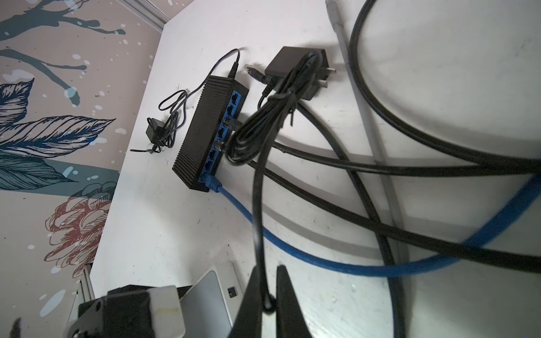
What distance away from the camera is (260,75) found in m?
0.226

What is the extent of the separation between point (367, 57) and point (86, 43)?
2.283 ft

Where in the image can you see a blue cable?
[292,251]

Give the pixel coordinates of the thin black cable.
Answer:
[258,205]

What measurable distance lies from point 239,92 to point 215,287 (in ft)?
0.676

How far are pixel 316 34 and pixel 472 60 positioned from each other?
131mm

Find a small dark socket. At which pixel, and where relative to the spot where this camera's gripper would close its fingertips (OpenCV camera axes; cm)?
[232,292], offset (-3.5, 6.5, 9.1)

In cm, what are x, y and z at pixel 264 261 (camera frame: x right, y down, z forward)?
(-0.2, 4.2, 9.1)

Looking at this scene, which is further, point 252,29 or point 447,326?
point 252,29

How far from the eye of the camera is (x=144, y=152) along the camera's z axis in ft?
1.463

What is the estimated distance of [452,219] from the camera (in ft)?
0.358

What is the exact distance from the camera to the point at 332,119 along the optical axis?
0.552 ft

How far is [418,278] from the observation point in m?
0.113

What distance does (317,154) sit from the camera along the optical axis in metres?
0.169

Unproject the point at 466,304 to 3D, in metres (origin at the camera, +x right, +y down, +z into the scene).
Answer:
(0.103, 0.068, 0.100)

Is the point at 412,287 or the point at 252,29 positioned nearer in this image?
the point at 412,287

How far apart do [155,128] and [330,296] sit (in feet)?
1.244

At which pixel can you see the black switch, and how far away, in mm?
(205, 131), 248 mm

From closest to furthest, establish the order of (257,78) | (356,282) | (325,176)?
(356,282), (325,176), (257,78)

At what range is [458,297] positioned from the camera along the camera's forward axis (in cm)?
10.2

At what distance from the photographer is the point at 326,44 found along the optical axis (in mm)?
189
